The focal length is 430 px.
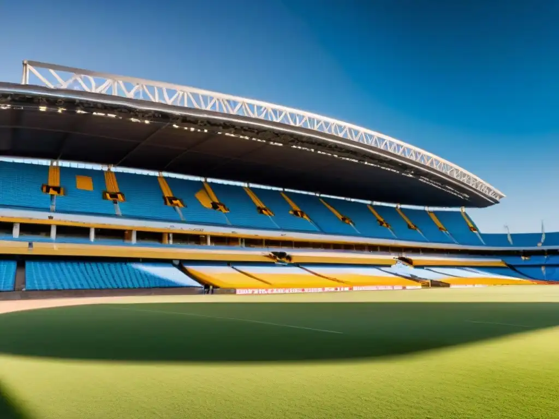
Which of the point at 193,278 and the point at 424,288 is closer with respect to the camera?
the point at 193,278

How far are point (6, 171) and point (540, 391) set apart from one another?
1455 inches

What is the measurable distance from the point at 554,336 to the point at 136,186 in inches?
1417

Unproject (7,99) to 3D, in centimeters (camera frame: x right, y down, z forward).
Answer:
(-1530, -621, 2434)

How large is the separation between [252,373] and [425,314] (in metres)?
9.29

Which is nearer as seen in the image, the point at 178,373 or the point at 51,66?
the point at 178,373

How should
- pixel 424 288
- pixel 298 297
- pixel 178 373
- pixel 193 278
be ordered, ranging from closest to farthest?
pixel 178 373 → pixel 298 297 → pixel 193 278 → pixel 424 288

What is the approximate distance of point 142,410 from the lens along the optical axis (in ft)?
11.4

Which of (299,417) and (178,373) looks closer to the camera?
(299,417)

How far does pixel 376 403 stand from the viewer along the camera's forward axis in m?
3.56

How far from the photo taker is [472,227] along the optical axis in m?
62.8

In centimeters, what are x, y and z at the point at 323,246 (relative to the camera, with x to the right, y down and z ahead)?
(469, 389, 4569)

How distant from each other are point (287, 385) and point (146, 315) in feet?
32.6

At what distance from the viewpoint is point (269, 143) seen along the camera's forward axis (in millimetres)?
34469

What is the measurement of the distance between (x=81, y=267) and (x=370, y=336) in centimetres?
2623

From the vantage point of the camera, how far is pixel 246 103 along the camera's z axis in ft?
101

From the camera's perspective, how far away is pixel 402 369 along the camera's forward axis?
493cm

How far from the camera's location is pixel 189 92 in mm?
28859

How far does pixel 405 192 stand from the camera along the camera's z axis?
5256 cm

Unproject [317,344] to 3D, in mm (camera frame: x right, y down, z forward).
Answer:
(618, 2201, 7055)

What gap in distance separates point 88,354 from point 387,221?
51.3 meters

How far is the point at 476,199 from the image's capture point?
5594cm

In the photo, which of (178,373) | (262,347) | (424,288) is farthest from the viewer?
(424,288)
